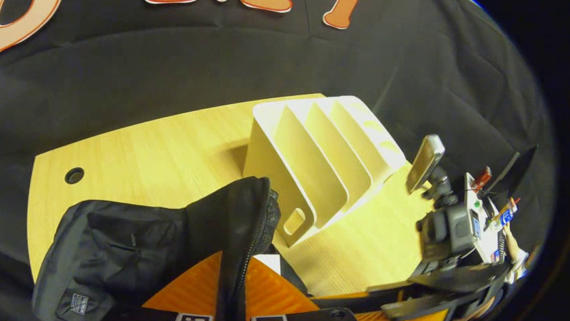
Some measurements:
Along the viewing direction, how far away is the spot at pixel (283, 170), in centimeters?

35.2 centimeters

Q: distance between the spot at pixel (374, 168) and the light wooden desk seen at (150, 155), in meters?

0.545 meters

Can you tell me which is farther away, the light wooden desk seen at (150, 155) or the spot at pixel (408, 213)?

the spot at pixel (408, 213)

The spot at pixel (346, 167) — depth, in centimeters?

45.0 centimeters

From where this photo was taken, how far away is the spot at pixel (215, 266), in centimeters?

10.7 centimeters

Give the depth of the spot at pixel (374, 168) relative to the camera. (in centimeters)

48.2 centimeters

